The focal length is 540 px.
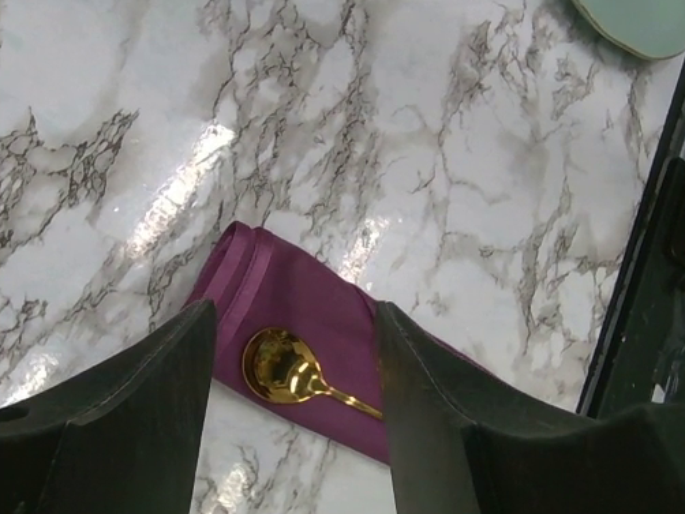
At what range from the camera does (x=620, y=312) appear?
45.7 cm

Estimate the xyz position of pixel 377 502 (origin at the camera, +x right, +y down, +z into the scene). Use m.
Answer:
(0.021, 0.151, 0.333)

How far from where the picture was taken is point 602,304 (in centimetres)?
44.8

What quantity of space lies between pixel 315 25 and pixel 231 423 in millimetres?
277

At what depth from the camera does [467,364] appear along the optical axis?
9.9 centimetres

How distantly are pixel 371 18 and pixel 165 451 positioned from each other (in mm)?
377

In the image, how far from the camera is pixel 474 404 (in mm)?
79

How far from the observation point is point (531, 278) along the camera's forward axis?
16.54 inches

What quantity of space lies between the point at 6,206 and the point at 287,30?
0.21 m

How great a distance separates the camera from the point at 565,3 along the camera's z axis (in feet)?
1.65

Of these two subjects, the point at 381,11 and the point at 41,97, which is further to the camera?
the point at 381,11

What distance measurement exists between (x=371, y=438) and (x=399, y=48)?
28.3 centimetres

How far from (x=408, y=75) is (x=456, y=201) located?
103 mm

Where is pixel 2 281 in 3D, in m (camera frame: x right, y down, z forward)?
(-0.177, 0.013, 0.267)

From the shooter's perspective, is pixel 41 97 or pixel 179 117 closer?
pixel 41 97

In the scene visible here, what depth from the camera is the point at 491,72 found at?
0.45 m

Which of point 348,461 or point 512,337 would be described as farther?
point 512,337

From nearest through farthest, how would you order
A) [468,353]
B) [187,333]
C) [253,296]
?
1. [187,333]
2. [253,296]
3. [468,353]

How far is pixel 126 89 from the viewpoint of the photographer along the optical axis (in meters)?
0.31

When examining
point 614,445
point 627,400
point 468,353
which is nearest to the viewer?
point 614,445

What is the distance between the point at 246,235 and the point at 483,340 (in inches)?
7.67

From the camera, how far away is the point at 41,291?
27.4cm

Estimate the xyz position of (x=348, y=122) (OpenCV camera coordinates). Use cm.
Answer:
(0.4, -9.5, 37.7)
